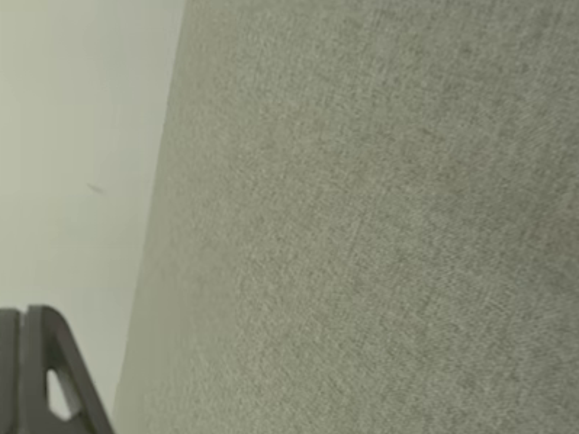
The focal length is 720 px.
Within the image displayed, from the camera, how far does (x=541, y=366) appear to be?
191mm

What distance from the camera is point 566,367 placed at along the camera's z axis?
187 millimetres

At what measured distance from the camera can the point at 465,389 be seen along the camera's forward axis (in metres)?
0.211

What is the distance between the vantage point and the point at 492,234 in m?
0.211

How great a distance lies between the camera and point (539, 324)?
7.63 inches

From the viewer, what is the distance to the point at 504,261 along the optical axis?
0.677 feet

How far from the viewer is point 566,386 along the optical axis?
0.186m

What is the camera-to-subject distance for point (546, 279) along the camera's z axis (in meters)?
0.195
